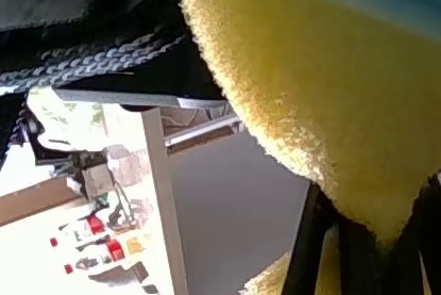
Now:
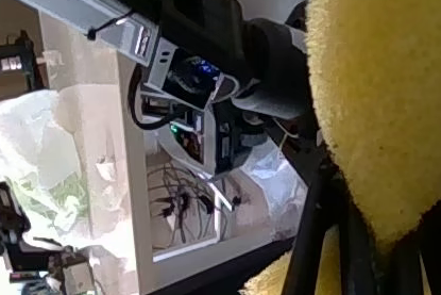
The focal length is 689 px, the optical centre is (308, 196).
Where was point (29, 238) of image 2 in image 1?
[44, 140]
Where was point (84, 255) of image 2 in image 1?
[102, 156]
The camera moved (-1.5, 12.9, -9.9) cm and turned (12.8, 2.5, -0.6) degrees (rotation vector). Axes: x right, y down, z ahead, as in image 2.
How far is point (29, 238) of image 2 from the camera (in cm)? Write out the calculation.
Match in image 1: (44, 140)
Lens distortion: small
With the camera's turn undone = (44, 140) rotated by (-12.8, -2.5, 0.6) degrees = (7, 292)
Disparity in y = 292 − 238 = 54 px
Pixels from centre = 292 − 196 = 96 px
Depth = (focal length × move down − pixels from centre × move ahead) / disparity = (689 × 12.9 − 96 × (-9.9)) / 54 = (8888.1 − (-950.4)) / 54 = 9838.5 / 54 = 182.2 cm
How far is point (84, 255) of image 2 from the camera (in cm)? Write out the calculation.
Match in image 1: (102, 156)
Lens distortion: small
With the camera's turn undone = (102, 156) rotated by (-12.8, -2.5, 0.6) degrees = (66, 309)
Disparity in y = 309 − 255 = 54 px
Pixels from centre = 309 − 196 = 113 px
Depth = (focal length × move down − pixels from centre × move ahead) / disparity = (689 × 12.9 − 113 × (-9.9)) / 54 = (8888.1 − (-1118.7)) / 54 = 10006.8 / 54 = 185.3 cm
